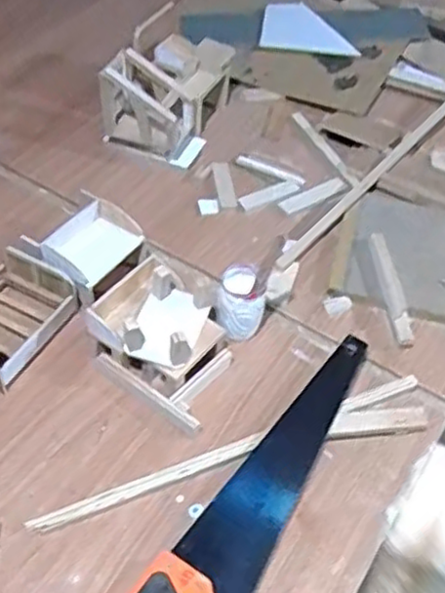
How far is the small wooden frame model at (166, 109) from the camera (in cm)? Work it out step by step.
Edge pixels: (99, 93), (228, 93)
Physical size ≈ 22.1 cm
Apparent size = 228 − 99 = 129 px
Focal length ≈ 700 px
Depth = focal length × physical size ÷ apparent size = 700 × 22.1 ÷ 129 = 119.9 cm
